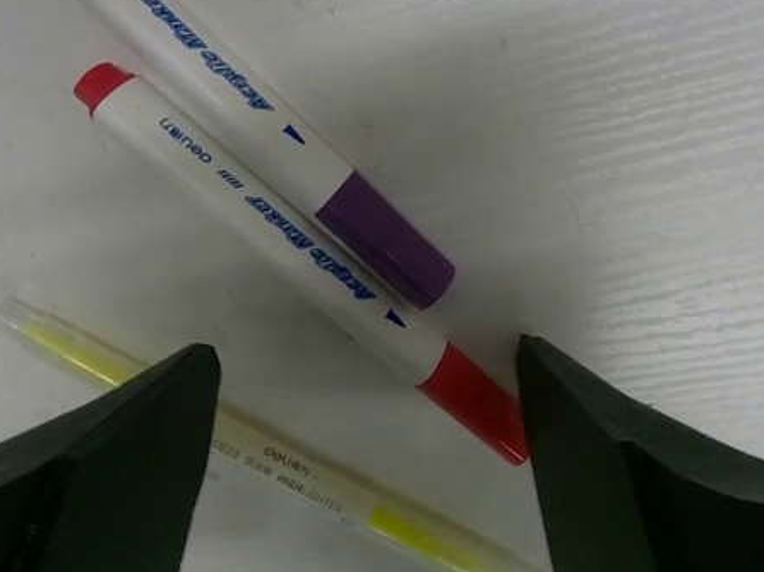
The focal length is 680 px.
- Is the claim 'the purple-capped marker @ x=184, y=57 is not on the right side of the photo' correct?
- Yes
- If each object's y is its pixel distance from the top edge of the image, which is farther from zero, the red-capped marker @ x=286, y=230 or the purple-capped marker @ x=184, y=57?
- The red-capped marker
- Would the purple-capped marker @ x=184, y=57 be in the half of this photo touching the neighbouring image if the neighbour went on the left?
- Yes
